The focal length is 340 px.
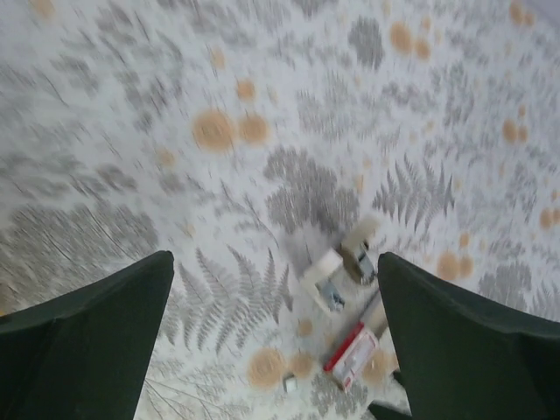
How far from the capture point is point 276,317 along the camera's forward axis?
345 millimetres

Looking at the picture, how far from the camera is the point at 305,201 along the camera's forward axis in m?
0.363

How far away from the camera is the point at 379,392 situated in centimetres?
40.9

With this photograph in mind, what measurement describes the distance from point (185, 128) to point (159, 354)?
0.200m

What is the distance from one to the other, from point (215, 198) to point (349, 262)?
164mm

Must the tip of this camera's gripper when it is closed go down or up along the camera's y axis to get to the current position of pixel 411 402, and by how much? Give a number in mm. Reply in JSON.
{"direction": "down", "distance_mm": 45}

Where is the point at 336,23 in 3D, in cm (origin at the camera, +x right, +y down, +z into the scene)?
(6.2, -21.9, 38.6)

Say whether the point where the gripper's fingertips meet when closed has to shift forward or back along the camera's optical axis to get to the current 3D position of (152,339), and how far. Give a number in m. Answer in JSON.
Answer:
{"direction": "back", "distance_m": 0.022}

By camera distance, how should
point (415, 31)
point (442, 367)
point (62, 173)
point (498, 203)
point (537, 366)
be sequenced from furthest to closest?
point (498, 203), point (415, 31), point (62, 173), point (442, 367), point (537, 366)

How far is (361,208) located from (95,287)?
0.335m

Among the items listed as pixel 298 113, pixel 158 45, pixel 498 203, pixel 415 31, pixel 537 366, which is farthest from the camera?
pixel 498 203

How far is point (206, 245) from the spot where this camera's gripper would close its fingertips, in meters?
0.175

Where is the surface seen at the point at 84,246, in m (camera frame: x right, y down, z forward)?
(-0.156, 0.025, 0.266)

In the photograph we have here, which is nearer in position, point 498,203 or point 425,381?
point 425,381

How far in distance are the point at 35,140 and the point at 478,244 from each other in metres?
0.551

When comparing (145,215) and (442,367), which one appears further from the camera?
(145,215)

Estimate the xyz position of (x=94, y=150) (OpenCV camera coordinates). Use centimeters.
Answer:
(-15.0, -5.2, 27.0)

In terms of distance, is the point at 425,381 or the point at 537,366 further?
the point at 425,381

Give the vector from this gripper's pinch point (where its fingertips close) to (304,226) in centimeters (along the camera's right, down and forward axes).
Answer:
(2.8, -0.6, 21.3)

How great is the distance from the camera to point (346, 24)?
39.3cm

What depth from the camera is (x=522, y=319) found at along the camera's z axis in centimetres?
7.7

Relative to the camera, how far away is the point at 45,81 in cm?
25.5

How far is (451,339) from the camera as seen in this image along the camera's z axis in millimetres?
87

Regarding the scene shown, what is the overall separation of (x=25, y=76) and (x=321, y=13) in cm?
29.2

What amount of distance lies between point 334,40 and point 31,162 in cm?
32.2

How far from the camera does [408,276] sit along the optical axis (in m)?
0.116

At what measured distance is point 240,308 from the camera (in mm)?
327
